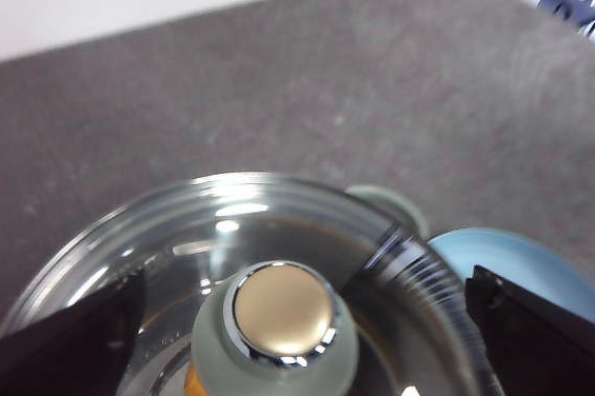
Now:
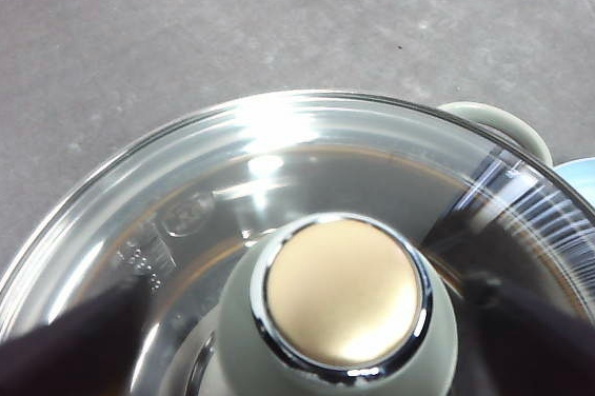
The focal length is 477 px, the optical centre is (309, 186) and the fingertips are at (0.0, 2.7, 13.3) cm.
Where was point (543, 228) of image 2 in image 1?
[429, 288]
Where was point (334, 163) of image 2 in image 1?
[272, 229]
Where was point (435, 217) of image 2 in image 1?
[350, 273]
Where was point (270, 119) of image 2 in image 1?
[223, 195]
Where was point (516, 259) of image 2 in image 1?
[410, 310]
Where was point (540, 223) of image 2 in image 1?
[427, 284]
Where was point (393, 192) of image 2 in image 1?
[315, 251]
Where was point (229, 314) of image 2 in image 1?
[203, 329]
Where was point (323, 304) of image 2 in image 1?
[271, 317]
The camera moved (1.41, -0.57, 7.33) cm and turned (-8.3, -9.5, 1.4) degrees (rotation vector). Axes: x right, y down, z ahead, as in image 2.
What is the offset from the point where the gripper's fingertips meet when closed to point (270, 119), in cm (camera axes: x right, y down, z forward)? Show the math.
Same point in image 1: (223, 195)
Lens distortion: small
Without the rotation = (223, 195) rotated by (8.3, 9.5, -1.4) degrees = (302, 127)
Shift in x = 302 − 270 = 32 px
Pixels from centre = 302 − 309 = -7 px
Depth = (focal length × move right − pixels from centre × move ahead) / shift = (477 × 1.41 − (-7) × 7.33) / 32 = (672.57 − (-51.31)) / 32 = 723.88 / 32 = 22.6 cm
Right of the camera = (x − centre x) × depth / focal length = (270 − 309) × 22.6 / 477 = -1.8 cm
Down from the camera = (y − centre y) × depth / focal length = (119 − 186) × 22.6 / 477 = -3.2 cm
From the fingertips = (right, down, depth) − fingertips = (-1.8, -3.2, 22.6) − (0.0, 2.7, 13.3) = (-1.8, -5.9, 9.3) cm
If I closed now, would that point be between the fingertips? no
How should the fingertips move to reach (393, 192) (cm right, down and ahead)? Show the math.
Same point in image 1: (315, 251)
Lens distortion: small
Without the rotation = (315, 251) rotated by (8.3, 9.5, -1.4) degrees = (395, 181)
Shift in y = 181 − 192 = -11 px
Pixels from centre = 181 − 186 = -5 px
Depth = (focal length × move down − pixels from centre × move ahead) / shift = (477 × (-0.57) − (-5) × 7.33) / (-11) = (-271.89 − (-36.65)) / (-11) = -235.24 / (-11) = 21.4 cm
Right of the camera = (x − centre x) × depth / focal length = (393 − 309) × 21.4 / 477 = 3.8 cm
Down from the camera = (y − centre y) × depth / focal length = (192 − 186) × 21.4 / 477 = 0.3 cm
From the fingertips = (right, down, depth) − fingertips = (3.8, 0.3, 21.4) − (0.0, 2.7, 13.3) = (3.8, -2.4, 8.1) cm
If I closed now, would that point be between the fingertips? no
